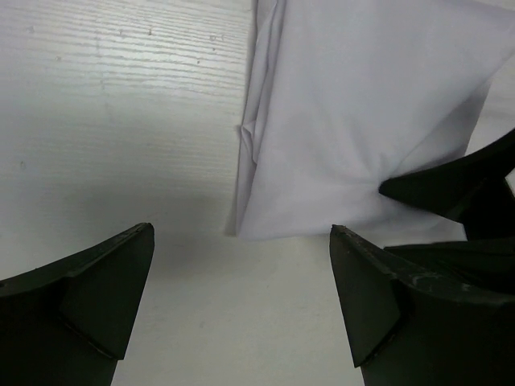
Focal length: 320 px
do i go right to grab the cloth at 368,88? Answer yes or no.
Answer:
yes
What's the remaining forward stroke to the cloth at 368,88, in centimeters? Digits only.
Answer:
16.2
